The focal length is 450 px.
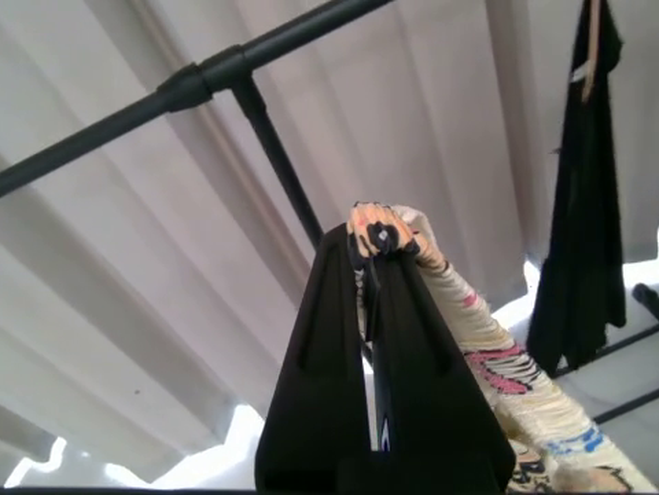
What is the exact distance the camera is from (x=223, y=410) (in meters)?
1.36

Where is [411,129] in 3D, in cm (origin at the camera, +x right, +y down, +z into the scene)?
(16.3, -23.6, 90.2)

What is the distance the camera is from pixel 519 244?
47.30 inches

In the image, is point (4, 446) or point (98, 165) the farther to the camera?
point (4, 446)

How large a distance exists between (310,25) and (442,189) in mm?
635

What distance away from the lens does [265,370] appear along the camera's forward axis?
4.262 ft

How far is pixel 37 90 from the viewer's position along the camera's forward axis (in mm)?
704

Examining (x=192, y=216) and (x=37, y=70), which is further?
(x=192, y=216)

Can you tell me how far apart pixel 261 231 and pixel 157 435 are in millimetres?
729

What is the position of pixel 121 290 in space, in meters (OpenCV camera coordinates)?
(-0.487, 0.101, 1.027)

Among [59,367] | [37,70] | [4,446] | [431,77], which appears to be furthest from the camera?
[4,446]

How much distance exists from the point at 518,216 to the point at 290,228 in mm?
585

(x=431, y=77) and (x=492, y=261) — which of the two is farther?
(x=492, y=261)

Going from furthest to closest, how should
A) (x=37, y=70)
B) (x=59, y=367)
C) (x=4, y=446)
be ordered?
(x=4, y=446), (x=59, y=367), (x=37, y=70)

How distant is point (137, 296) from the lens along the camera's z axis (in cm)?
103.1

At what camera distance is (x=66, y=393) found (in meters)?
1.13

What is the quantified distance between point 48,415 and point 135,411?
0.714ft

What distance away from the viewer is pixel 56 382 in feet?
3.60

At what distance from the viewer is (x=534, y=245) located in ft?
4.06

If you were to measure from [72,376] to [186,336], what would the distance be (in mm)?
296

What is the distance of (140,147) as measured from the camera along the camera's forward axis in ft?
2.65

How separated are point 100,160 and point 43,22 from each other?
23.4 centimetres

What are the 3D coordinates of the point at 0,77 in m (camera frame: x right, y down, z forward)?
(-0.515, -0.266, 0.680)
